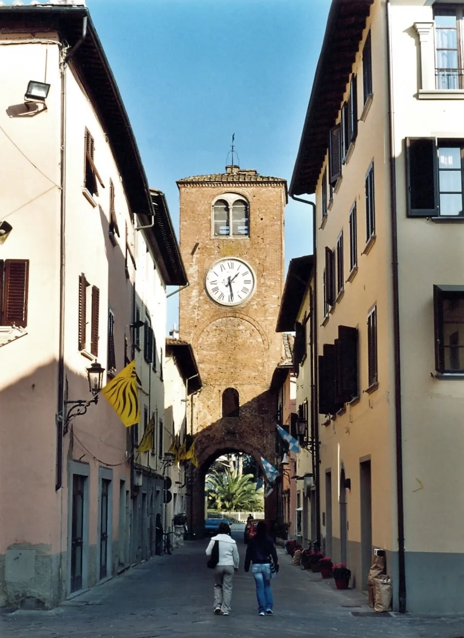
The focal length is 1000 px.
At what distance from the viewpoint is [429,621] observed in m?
14.1

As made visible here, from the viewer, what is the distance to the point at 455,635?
12.5 meters

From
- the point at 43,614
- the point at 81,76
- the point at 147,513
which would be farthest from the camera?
the point at 147,513

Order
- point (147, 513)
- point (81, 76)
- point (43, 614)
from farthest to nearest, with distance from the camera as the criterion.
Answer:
point (147, 513)
point (81, 76)
point (43, 614)

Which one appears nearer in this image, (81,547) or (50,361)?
(50,361)

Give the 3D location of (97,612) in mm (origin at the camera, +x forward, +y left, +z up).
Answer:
(15430, 2080, -4527)

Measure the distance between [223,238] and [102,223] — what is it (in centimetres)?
3325

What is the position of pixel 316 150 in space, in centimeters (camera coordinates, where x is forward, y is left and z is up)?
(2530, -214, 426)

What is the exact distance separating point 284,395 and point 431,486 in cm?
3176

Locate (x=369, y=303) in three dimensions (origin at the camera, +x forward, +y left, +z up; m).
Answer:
(17.80, -2.45, 0.28)

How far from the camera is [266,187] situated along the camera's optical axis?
179ft

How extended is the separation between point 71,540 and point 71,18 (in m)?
8.91

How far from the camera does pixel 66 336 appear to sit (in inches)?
658

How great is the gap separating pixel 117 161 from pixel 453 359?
10.9m

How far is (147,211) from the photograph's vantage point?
27.2m

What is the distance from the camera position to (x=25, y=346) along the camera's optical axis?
52.1ft

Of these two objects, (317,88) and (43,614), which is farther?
(317,88)

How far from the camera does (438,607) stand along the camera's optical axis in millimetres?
14984

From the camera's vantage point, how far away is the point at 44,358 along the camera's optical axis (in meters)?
15.8

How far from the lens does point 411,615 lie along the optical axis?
14.8m

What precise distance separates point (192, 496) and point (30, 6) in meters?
39.0

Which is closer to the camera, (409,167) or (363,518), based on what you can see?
(409,167)

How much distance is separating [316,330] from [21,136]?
45.0 feet
